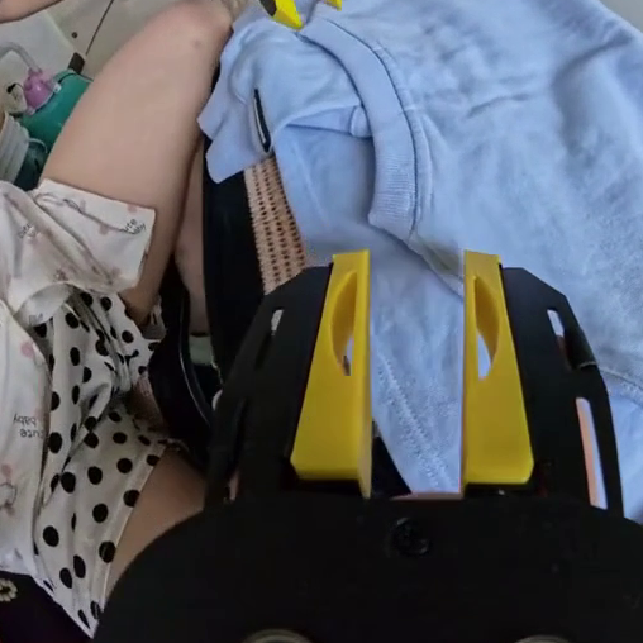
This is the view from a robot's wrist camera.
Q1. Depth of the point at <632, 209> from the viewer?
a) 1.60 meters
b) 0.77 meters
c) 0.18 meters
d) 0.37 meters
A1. d

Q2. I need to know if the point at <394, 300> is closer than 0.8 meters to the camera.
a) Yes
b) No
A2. a

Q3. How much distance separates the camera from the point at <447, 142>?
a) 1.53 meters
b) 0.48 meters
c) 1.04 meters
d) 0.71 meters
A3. b

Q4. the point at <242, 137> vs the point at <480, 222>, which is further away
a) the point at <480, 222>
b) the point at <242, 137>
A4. b

